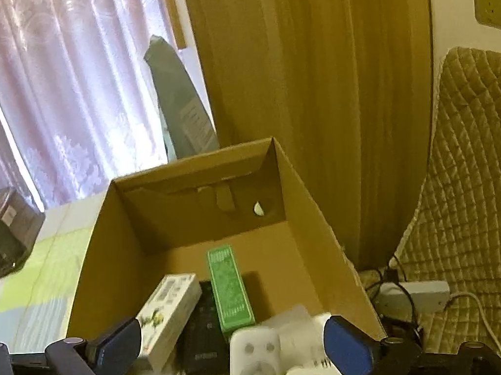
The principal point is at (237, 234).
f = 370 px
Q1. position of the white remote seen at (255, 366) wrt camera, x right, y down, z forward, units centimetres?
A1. 1.9, 10.0, 26.2

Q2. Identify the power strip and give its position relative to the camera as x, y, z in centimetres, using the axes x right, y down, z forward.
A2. 41.1, 12.8, 66.6

